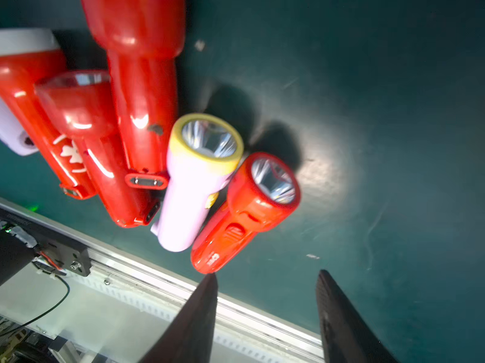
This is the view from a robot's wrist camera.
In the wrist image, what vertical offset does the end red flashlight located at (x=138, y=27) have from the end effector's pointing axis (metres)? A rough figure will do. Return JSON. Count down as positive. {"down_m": -0.10}
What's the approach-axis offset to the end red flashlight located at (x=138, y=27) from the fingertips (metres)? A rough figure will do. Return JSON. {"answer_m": 0.05}
